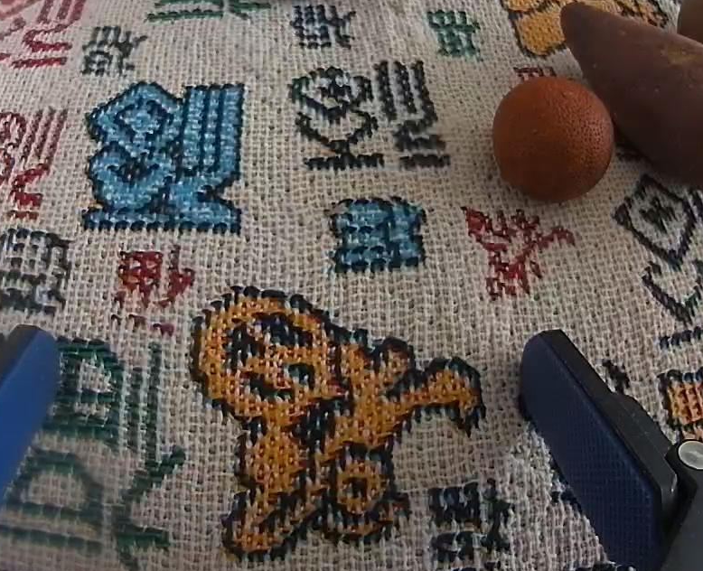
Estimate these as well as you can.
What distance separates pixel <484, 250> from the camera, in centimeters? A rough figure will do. 13 cm or so.
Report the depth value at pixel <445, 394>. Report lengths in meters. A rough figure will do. It's about 0.12 m away.
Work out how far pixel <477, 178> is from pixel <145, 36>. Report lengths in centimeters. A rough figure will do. approx 11 cm
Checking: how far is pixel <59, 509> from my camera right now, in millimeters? That's 97 mm.
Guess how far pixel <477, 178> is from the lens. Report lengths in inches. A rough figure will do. Approximately 6 in.
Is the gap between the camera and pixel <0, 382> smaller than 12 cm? Yes.
